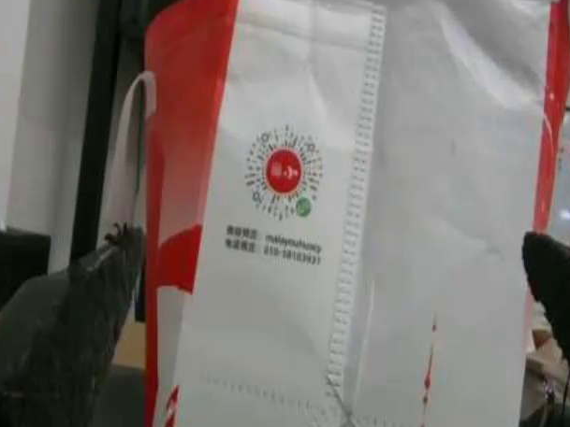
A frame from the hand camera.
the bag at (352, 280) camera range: 247 mm.
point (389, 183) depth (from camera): 255 mm.
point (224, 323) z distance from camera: 262 mm.
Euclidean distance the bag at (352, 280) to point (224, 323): 76 mm.
